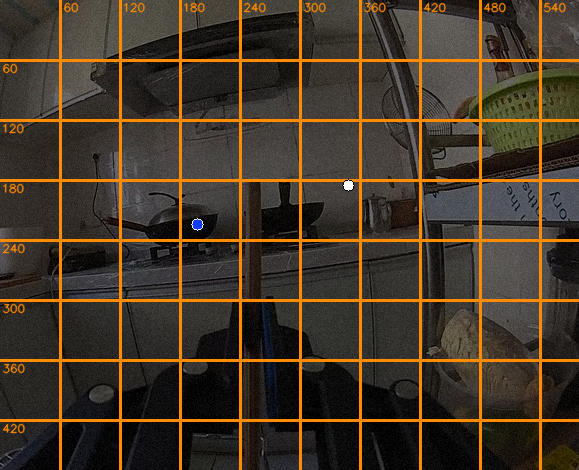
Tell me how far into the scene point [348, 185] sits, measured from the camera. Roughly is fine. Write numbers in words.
One hundred forty-three centimetres
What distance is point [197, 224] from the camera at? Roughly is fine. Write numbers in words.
One hundred fourteen centimetres
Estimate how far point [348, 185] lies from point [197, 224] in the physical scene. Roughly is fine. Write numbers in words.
Seventy-three centimetres
